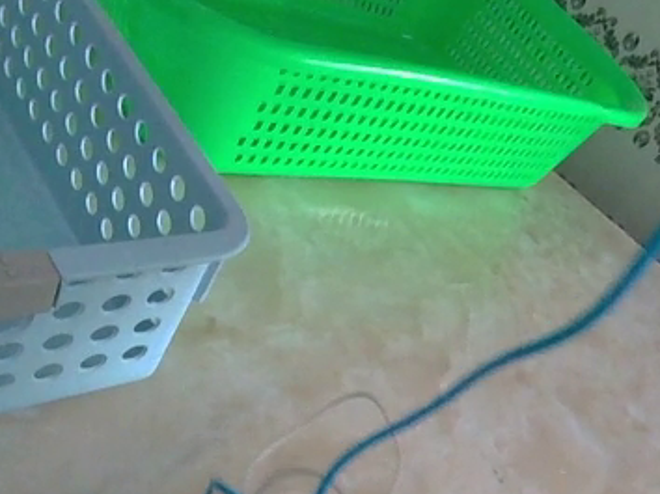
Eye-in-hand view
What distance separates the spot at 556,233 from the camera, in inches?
The depth is 20.3 inches.
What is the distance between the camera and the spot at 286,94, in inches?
Depth: 13.8 inches.
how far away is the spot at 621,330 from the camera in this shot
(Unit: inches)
Maybe 18.0 inches.
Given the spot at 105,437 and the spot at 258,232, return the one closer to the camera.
The closer one is the spot at 105,437.
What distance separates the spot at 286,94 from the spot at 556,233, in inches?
Somewhere around 9.9 inches.
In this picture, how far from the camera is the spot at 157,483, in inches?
Roughly 9.9 inches.
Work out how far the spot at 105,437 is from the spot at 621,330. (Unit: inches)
Estimated: 13.1 inches.
